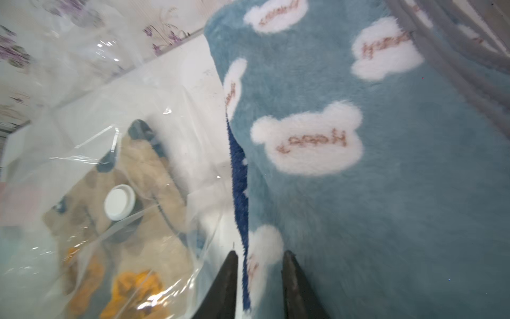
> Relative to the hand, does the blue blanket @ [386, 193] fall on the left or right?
The blue blanket @ [386, 193] is positioned to the gripper's right.
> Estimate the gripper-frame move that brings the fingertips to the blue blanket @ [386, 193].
The fingertips will meet the blue blanket @ [386, 193] after a gripper-frame move of 6.7 centimetres right, 3.1 centimetres up and 1.3 centimetres forward.
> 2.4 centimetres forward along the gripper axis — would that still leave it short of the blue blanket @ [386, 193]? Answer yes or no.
No.
